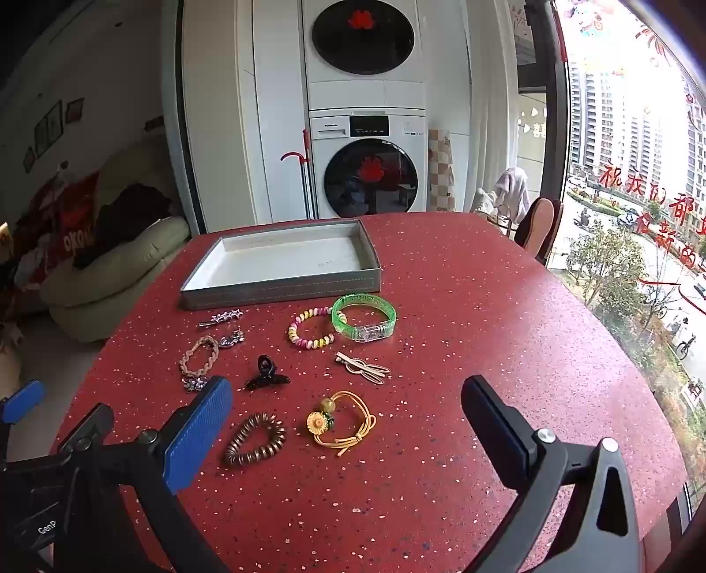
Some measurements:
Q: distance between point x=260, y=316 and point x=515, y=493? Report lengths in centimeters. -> 34.2 cm.
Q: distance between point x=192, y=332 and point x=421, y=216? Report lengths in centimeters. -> 56.6 cm.
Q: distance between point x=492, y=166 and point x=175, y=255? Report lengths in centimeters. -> 151.5 cm.
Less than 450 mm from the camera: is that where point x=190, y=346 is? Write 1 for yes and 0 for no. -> 1
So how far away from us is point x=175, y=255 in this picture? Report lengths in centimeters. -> 102.3 cm.
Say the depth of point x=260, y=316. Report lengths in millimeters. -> 343 mm.
